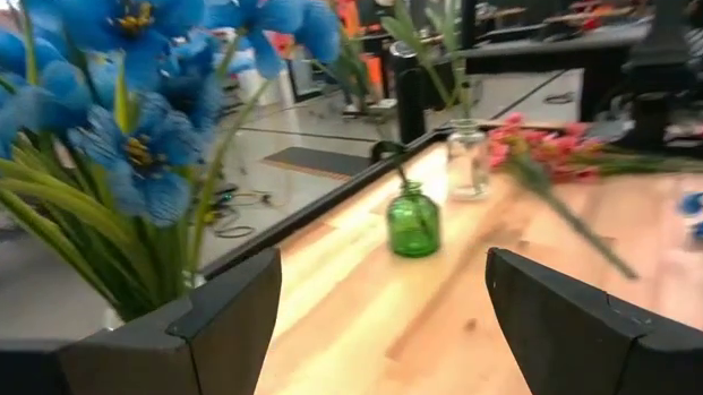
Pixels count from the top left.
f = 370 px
Could you estimate how far the green vase at pixel (414, 222) is from the camera?
Answer:
Roughly 42 centimeters
Could you estimate how far the surface at (254, 189) is from the camera?
Answer:
Roughly 307 centimeters
Could you estimate how far the surface at (337, 173) is from the camera?
Answer:
Roughly 310 centimeters
Could you estimate how far the surface at (220, 209) is from the camera?
Answer:
Roughly 279 centimeters
Could you estimate how far the surface at (385, 246) is from the camera?
Answer:
Roughly 46 centimeters
Could you estimate how far the surface at (250, 351) is from the camera?
Answer:
Roughly 8 centimeters
I'd like the distance from the camera to the surface at (305, 93).
Answer:
Roughly 574 centimeters
